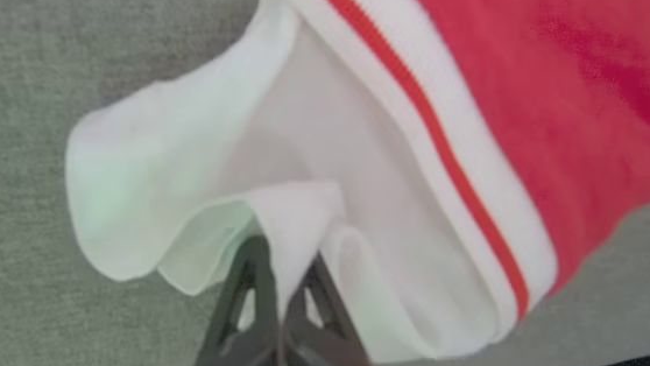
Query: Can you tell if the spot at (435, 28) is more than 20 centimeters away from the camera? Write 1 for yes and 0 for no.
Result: 0
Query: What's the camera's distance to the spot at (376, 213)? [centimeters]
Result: 11.0 centimeters.
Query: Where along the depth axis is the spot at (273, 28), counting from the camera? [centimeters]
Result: 9.7 centimeters.
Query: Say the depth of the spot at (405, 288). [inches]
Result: 4.3 inches.
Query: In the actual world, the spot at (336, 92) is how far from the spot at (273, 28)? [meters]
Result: 0.018 meters.
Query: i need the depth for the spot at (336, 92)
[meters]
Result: 0.108 meters.
